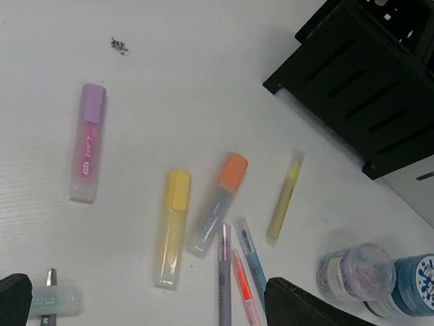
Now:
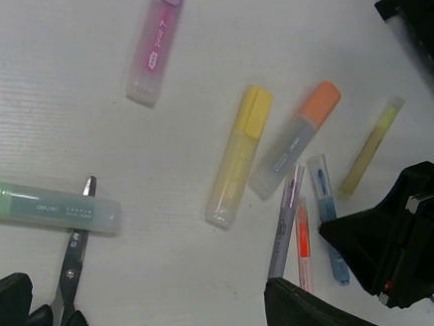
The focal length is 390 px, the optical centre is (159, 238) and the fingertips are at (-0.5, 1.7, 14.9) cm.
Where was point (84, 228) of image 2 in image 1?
[52, 312]
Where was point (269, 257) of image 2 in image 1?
[216, 306]
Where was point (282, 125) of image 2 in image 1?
[204, 195]
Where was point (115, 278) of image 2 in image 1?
out of view
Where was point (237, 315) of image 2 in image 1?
out of view
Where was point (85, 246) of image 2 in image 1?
out of view
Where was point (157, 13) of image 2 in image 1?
[83, 131]
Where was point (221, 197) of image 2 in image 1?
[163, 264]
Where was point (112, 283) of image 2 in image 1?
out of view
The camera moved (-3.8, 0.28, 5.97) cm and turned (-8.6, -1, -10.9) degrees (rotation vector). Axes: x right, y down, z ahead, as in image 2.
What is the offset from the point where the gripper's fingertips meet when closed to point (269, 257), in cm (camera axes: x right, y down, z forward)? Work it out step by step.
Same point in image 1: (216, 306)
Lens distortion: small
Without the rotation = (216, 306) rotated by (8.6, 1, 10.9) degrees = (214, 257)
Parallax in x = 214 - 269 = -55 px
Pixels from centre = 214 - 159 = 55 px
Depth = (focal length × move right - pixels from centre × move ahead) / parallax = (390 × (-3.8) - 55 × 5.97) / (-55) = (-1482 - 328.35) / (-55) = -1810.35 / (-55) = 32.9 cm
Right of the camera = (x - centre x) × depth / focal length = (269 - 159) × 32.9 / 390 = 9.3 cm
Down from the camera = (y - centre y) × depth / focal length = (257 - 238) × 32.9 / 390 = 1.6 cm
Offset = (right, down, depth) - fingertips = (9.3, 1.6, 32.9) - (-0.5, 1.7, 14.9) = (9.8, -0.1, 18.0) cm
Between the fingers? no
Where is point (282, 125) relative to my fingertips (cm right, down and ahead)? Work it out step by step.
Same point in image 1: (204, 195)
Lens distortion: small
Without the rotation = (204, 195) rotated by (8.6, 1, 10.9) degrees = (225, 145)
Parallax in x = 225 - 282 = -57 px
Pixels from centre = 225 - 159 = 66 px
Depth = (focal length × move right - pixels from centre × move ahead) / parallax = (390 × (-3.8) - 66 × 5.97) / (-57) = (-1482 - 394.02) / (-57) = -1876.02 / (-57) = 32.9 cm
Right of the camera = (x - centre x) × depth / focal length = (282 - 159) × 32.9 / 390 = 10.4 cm
Down from the camera = (y - centre y) × depth / focal length = (125 - 238) × 32.9 / 390 = -9.5 cm
Offset = (right, down, depth) - fingertips = (10.4, -9.5, 32.9) - (-0.5, 1.7, 14.9) = (10.9, -11.2, 18.0) cm
Between the fingers? no
